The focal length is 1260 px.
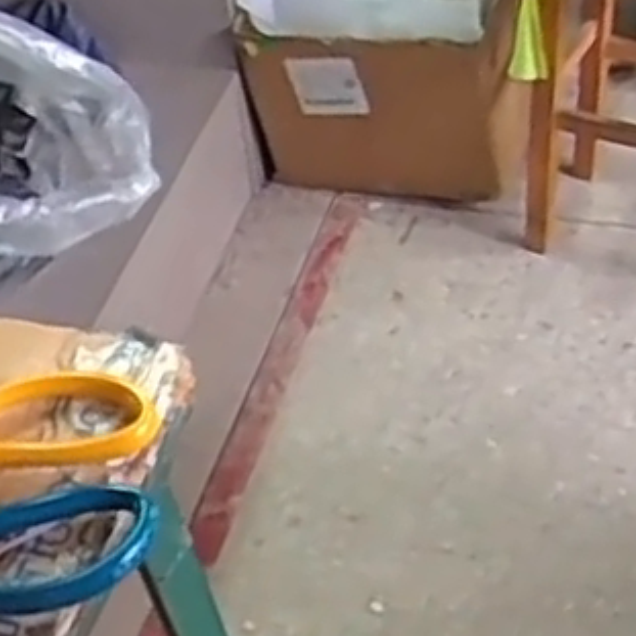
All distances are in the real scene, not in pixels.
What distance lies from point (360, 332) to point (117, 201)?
1.809ft

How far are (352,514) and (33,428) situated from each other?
0.978 meters

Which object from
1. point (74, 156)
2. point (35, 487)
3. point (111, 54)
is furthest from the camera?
point (111, 54)

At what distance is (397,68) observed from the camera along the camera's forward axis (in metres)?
1.689

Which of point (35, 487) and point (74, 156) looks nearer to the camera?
point (35, 487)

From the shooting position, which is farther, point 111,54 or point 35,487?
point 111,54

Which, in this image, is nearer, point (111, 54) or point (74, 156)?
point (74, 156)

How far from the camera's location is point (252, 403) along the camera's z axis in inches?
63.45

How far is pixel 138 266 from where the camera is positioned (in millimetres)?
2123

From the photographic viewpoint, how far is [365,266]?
180.5 centimetres

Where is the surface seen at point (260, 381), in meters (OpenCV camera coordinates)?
(-0.074, 0.083, 1.646)

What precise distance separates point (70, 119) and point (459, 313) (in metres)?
0.599

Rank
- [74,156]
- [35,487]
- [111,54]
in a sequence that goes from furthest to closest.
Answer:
[111,54] → [74,156] → [35,487]

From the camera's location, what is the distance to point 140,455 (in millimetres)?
496

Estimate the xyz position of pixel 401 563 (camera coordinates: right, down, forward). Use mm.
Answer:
(94, 275, 1407)

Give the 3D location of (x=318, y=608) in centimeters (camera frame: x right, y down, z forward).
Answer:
(0.0, 31.3, 135.9)

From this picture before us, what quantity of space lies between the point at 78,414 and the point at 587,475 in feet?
3.435

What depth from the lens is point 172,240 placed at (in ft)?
6.853

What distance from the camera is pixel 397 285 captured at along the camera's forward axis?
1.765m

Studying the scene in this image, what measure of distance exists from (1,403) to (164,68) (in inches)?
53.99

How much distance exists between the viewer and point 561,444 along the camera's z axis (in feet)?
4.967

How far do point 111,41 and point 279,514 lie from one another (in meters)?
0.741

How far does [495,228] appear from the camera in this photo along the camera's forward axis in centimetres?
183.4
